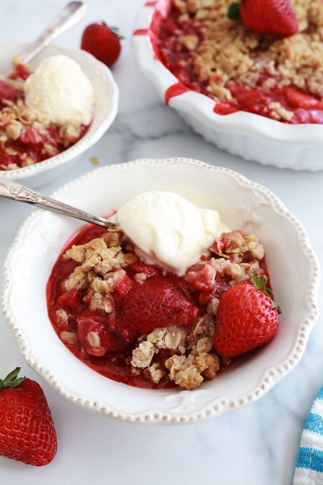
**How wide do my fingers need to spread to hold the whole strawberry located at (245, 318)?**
I'd estimate 1.1 in.

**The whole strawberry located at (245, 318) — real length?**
It's 1.6 in long.

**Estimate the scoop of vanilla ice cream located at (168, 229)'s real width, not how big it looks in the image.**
Around 2.0 in, I'd say.

